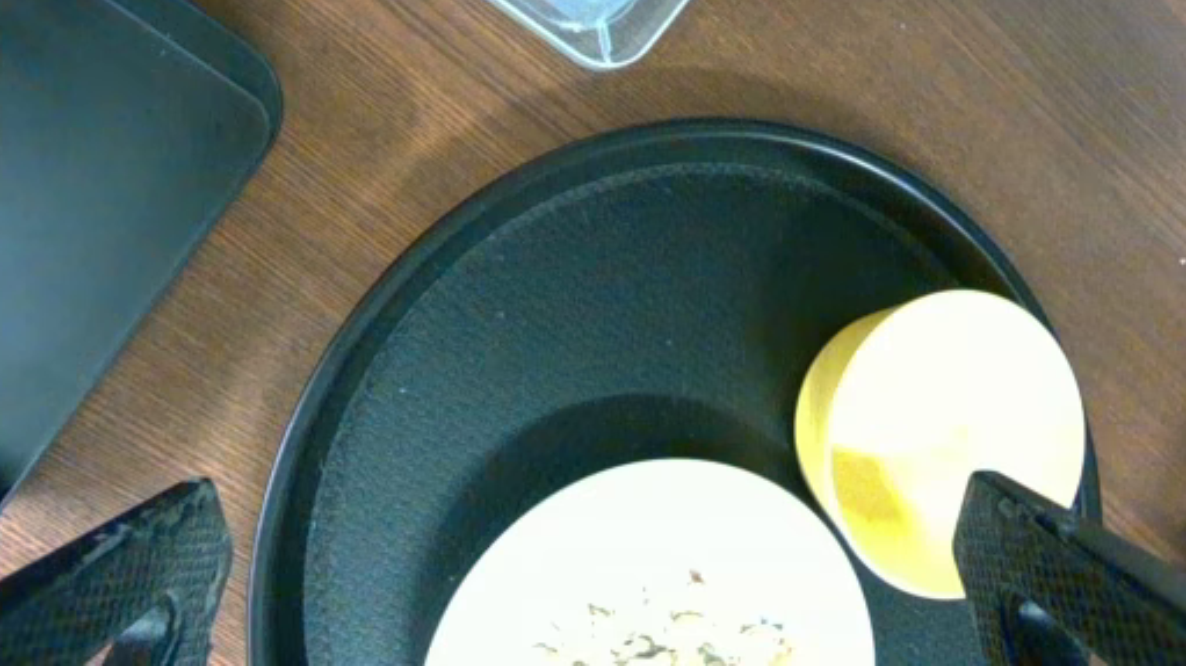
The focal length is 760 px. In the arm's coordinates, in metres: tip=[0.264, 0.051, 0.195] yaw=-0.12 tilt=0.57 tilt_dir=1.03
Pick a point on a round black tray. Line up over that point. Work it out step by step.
Round black tray: at (593, 328)
Where the gripper would land: (459, 365)
Gap right in the picture ≈ 0.053 m
Gap up in the picture ≈ 0.014 m
Picture right, in the arm's axes = (cos(yaw), sin(yaw)) = (cos(-0.12), sin(-0.12)) = (0.993, -0.120)
Picture up, in the arm's axes = (-sin(yaw), cos(yaw)) = (0.120, 0.993)
Move = gap right * picture right + gap up * picture up = 0.053 * (0.993, -0.120) + 0.014 * (0.120, 0.993) = (0.054, 0.008) m
New position = tip + move = (0.264, 0.051) + (0.054, 0.008) = (0.318, 0.059) m
Length of the move = sqrt(0.054^2 + 0.008^2) = 0.055 m
Lined up already (within 0.02 m)? 0.055 >= 0.02, so no
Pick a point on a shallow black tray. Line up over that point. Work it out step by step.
Shallow black tray: at (68, 110)
Where the gripper would land: (459, 365)
Gap right in the picture ≈ -0.138 m
Gap up in the picture ≈ 0.090 m
Picture right, in the arm's axes = (cos(yaw), sin(yaw)) = (cos(-0.12), sin(-0.12)) = (0.993, -0.120)
Picture up, in the arm's axes = (-sin(yaw), cos(yaw)) = (0.120, 0.993)
Move = gap right * picture right + gap up * picture up = -0.138 * (0.993, -0.120) + 0.090 * (0.120, 0.993) = (-0.126, 0.106) m
New position = tip + move = (0.264, 0.051) + (-0.126, 0.106) = (0.138, 0.157) m
Length of the move = sqrt((-0.126)^2 + 0.106^2) = 0.165 m
Lined up already (within 0.02 m)? 0.165 >= 0.02, so no
